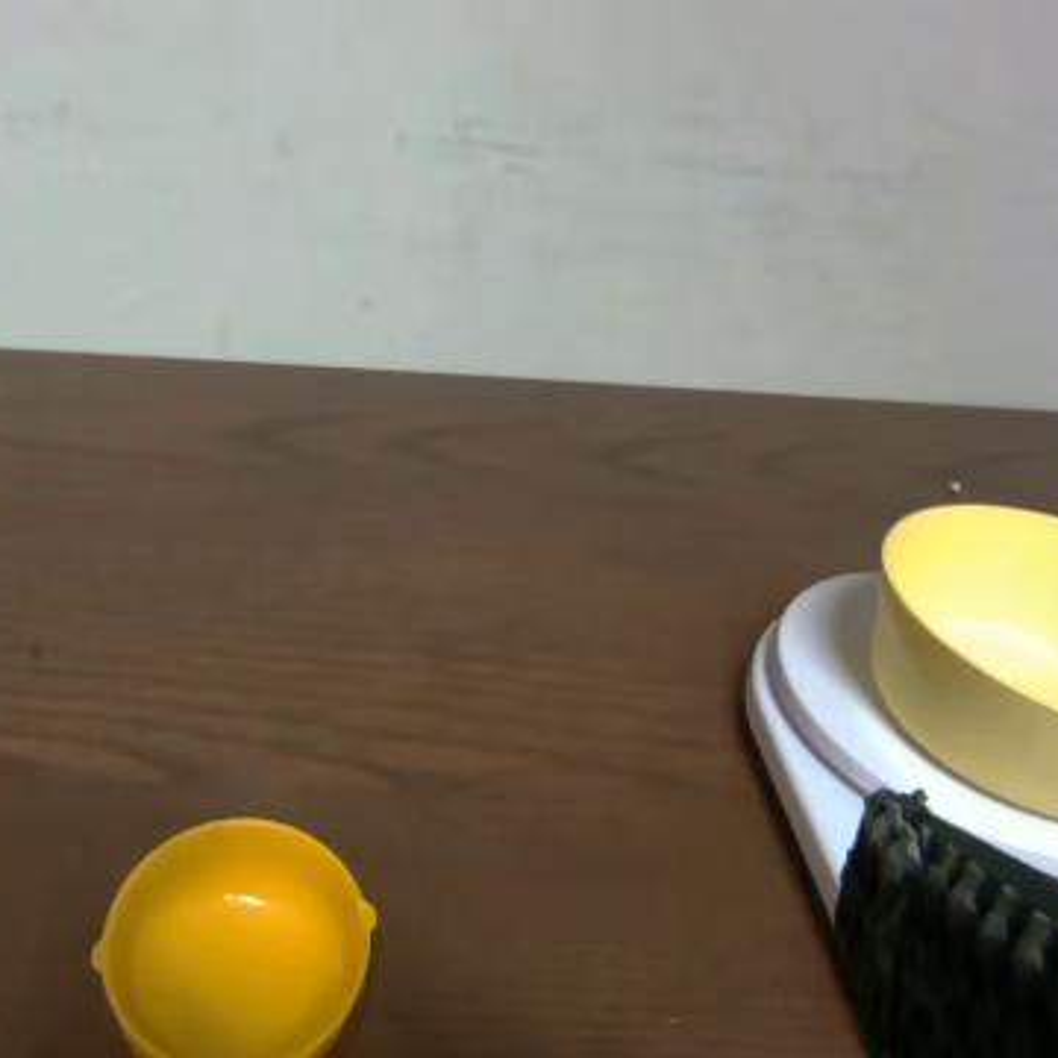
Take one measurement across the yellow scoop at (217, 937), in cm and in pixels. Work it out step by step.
Real size: about 6.6 cm
Opposite edges: (101, 937), (371, 937)
Size in the image = 371 - 101 = 270 px
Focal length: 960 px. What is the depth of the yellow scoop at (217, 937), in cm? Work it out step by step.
Depth = focal length * real size / size in the image = 960 * 6.6 / 270 = 23.5 cm
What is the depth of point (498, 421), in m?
0.562
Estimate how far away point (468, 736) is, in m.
0.340
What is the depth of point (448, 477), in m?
0.501
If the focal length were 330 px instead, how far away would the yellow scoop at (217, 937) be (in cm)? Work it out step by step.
Depth = focal length * real size / size in the image = 330 * 6.6 / 270 = 8.1 cm
